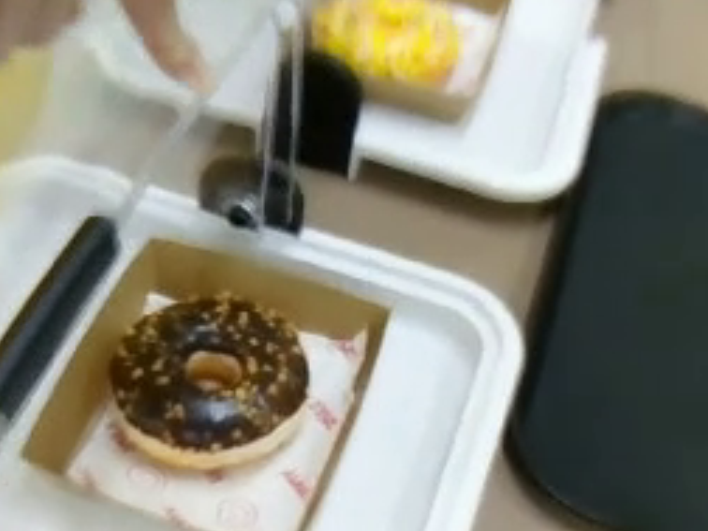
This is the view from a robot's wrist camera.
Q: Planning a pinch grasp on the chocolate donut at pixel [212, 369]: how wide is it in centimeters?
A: 9.1
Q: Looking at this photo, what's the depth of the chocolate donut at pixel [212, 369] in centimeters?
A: 47.7
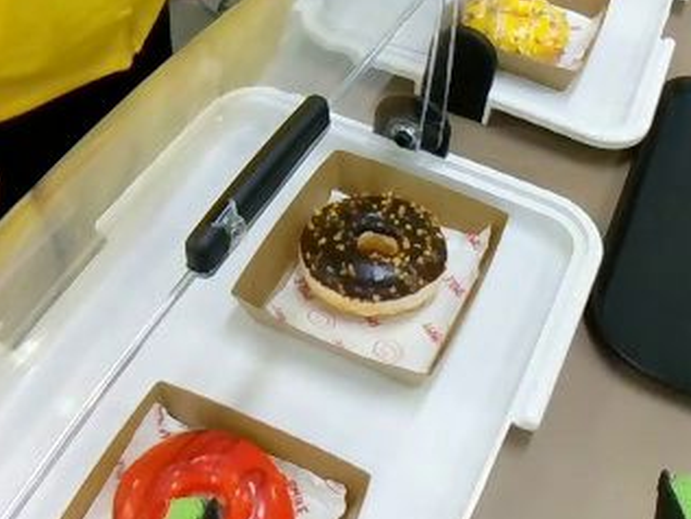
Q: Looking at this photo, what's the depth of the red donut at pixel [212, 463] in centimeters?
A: 38.6
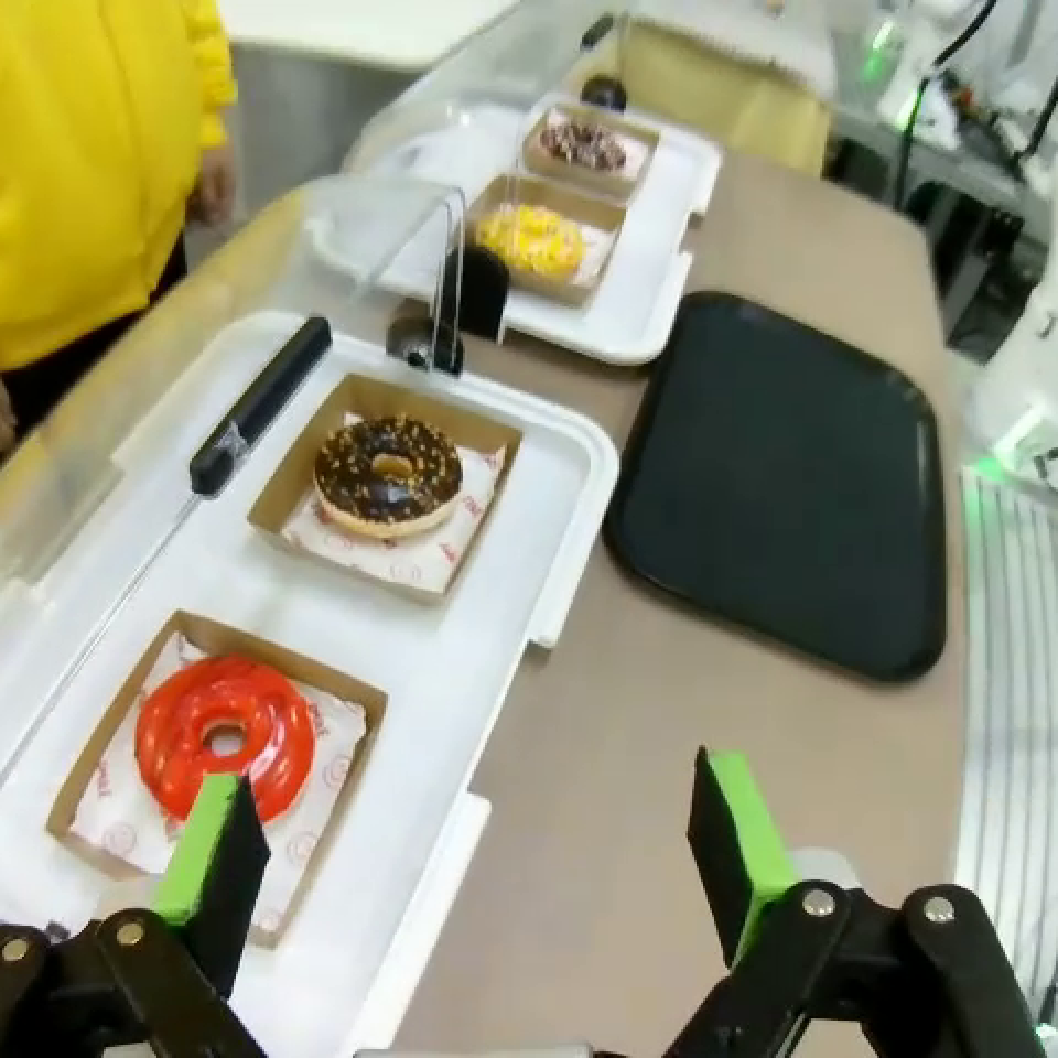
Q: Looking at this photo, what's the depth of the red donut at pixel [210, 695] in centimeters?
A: 39.3
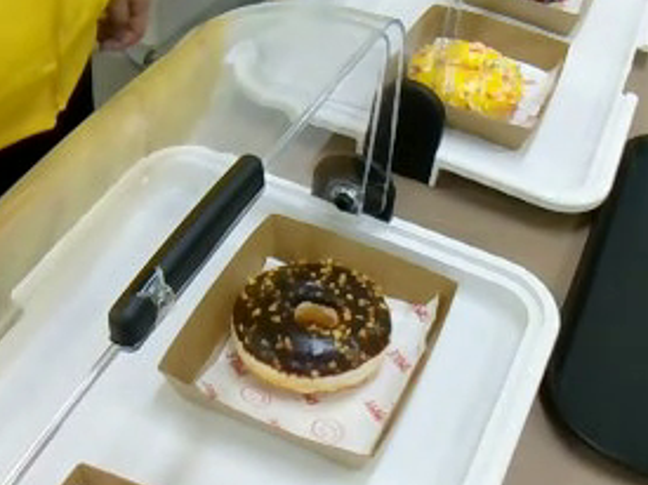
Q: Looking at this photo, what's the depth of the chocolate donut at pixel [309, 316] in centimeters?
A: 50.0
